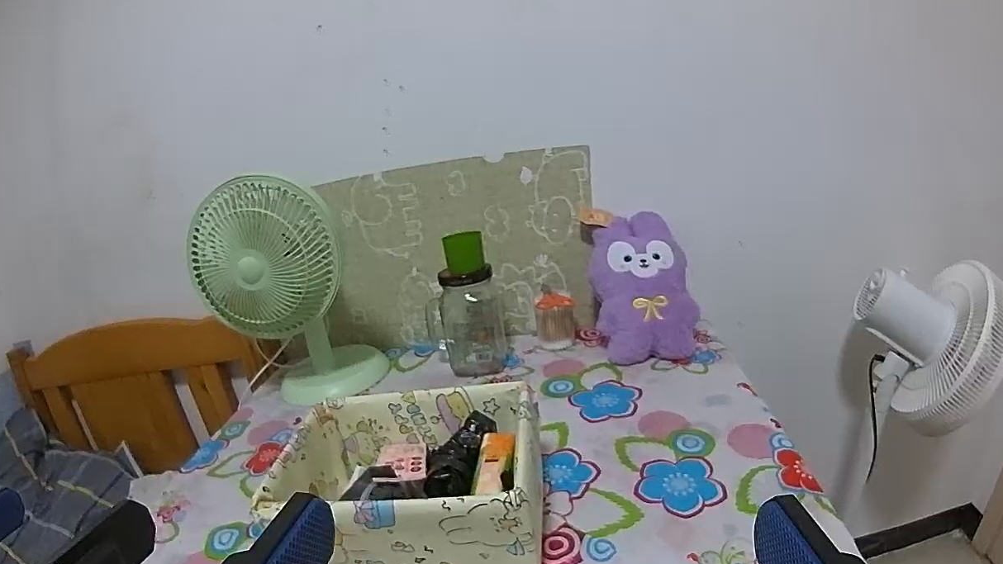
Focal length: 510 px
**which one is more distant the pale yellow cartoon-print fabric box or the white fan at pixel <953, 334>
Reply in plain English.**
Between the pale yellow cartoon-print fabric box and the white fan at pixel <953, 334>, the more distant from the lens is the white fan.

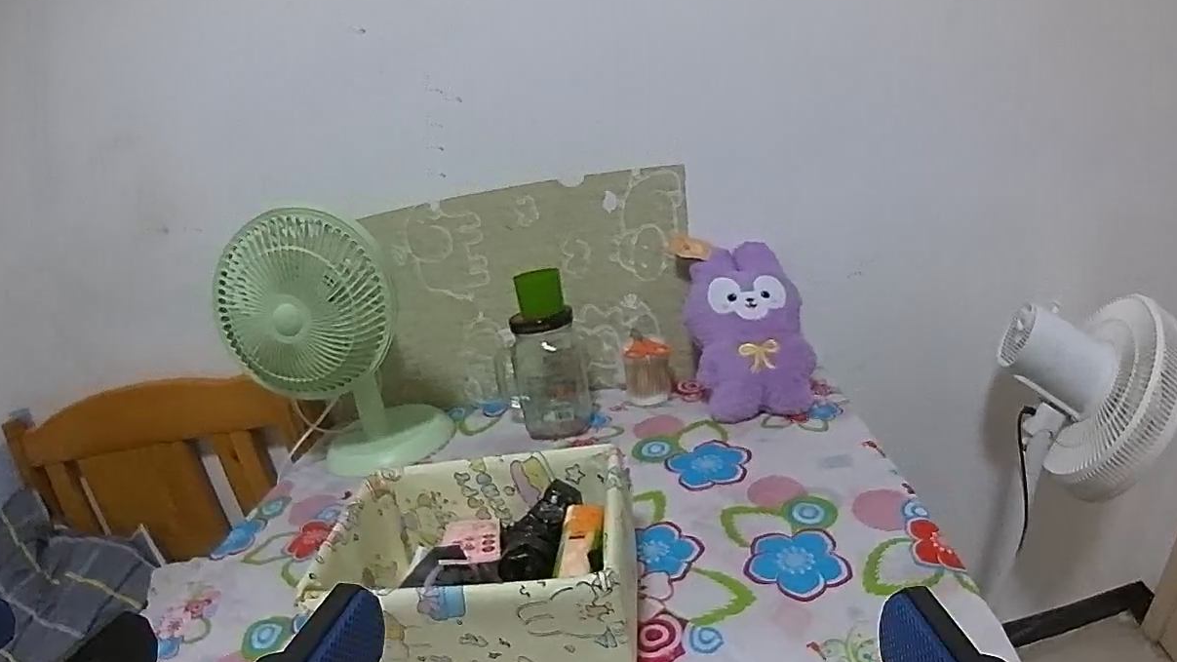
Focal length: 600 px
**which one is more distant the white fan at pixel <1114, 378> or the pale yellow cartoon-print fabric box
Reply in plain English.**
Between the white fan at pixel <1114, 378> and the pale yellow cartoon-print fabric box, the more distant from the lens is the white fan.

